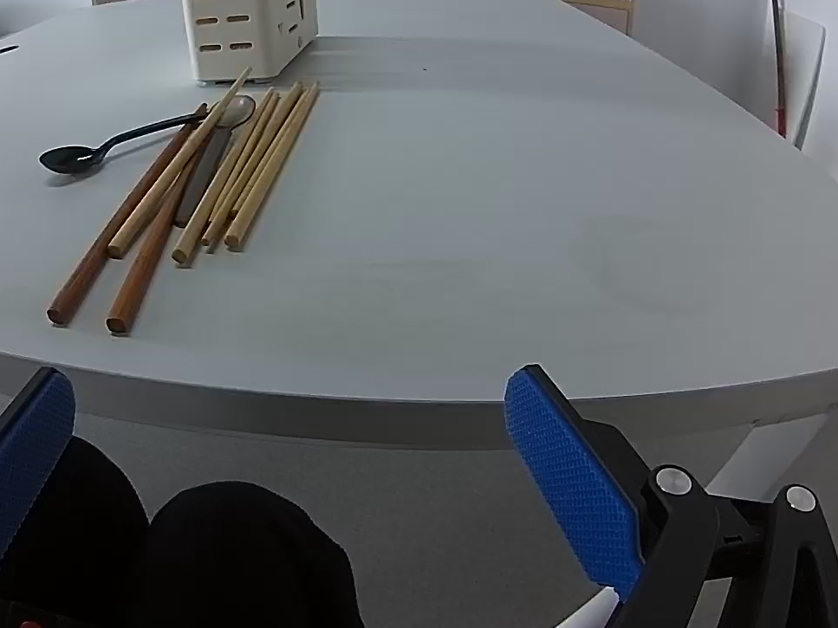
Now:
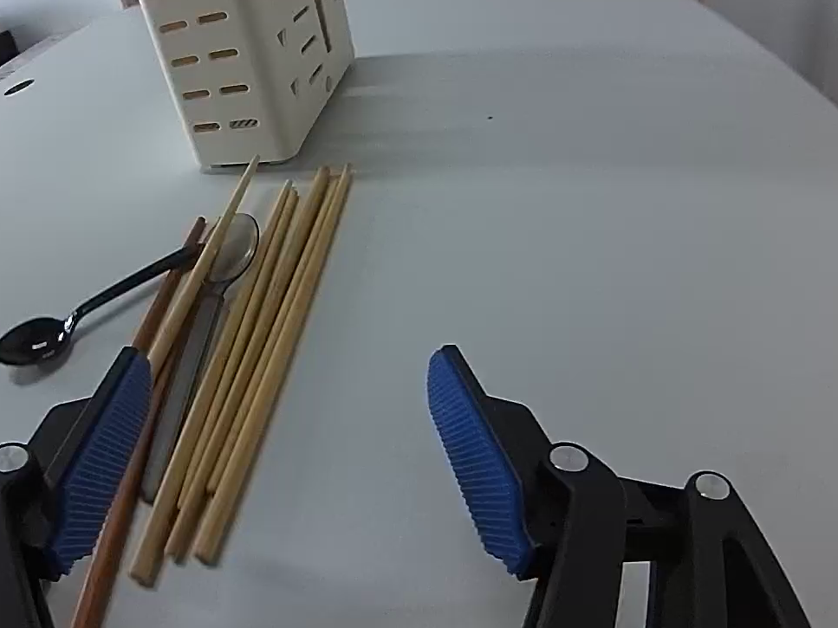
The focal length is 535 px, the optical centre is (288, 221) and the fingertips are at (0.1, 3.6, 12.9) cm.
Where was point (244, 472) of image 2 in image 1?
[257, 207]
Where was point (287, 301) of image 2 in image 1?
[279, 135]
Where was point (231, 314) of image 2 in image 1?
[239, 138]
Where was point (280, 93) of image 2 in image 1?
[270, 28]
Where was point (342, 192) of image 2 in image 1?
[314, 95]
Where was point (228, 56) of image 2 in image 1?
out of view
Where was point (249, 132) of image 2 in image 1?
[243, 53]
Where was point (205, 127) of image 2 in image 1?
[209, 48]
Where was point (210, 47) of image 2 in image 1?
out of view
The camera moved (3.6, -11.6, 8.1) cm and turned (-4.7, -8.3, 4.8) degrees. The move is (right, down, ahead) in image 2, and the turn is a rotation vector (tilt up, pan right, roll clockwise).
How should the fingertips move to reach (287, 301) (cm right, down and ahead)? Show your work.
Same point in image 1: (279, 135)
Lens distortion: small
Without the rotation = (279, 135) rotated by (4.7, 8.3, -4.8) degrees = (348, 86)
Disparity in y = 86 − 301 = -215 px
Pixels from centre = 86 − 221 = -135 px
Depth = (focal length × move down − pixels from centre × move ahead) / disparity = (535 × (-11.6) − (-135) × 8.1) / (-215) = (-6206 − (-1093.5)) / (-215) = -5112.5 / (-215) = 23.8 cm
Right of the camera = (x − centre x) × depth / focal length = (287 − 288) × 23.8 / 535 = 0.0 cm
Down from the camera = (y − centre y) × depth / focal length = (301 − 221) × 23.8 / 535 = 3.6 cm
From the fingertips = (right, down, depth) − fingertips = (0.0, 3.6, 23.8) − (0.1, 3.6, 12.9) = (-0.1, 0.0, 10.9) cm
Between the fingers? no
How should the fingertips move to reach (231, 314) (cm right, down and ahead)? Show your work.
Same point in image 1: (239, 138)
Lens distortion: small
Without the rotation = (239, 138) rotated by (4.7, 8.3, -4.8) degrees = (308, 94)
Disparity in y = 94 − 314 = -220 px
Pixels from centre = 94 − 221 = -127 px
Depth = (focal length × move down − pixels from centre × move ahead) / disparity = (535 × (-11.6) − (-127) × 8.1) / (-220) = (-6206 − (-1028.7)) / (-220) = -5177.3 / (-220) = 23.5 cm
Right of the camera = (x − centre x) × depth / focal length = (231 − 288) × 23.5 / 535 = -2.5 cm
Down from the camera = (y − centre y) × depth / focal length = (314 − 221) × 23.5 / 535 = 4.1 cm
From the fingertips = (right, down, depth) − fingertips = (-2.5, 4.1, 23.5) − (0.1, 3.6, 12.9) = (-2.6, 0.5, 10.6) cm
Between the fingers? no
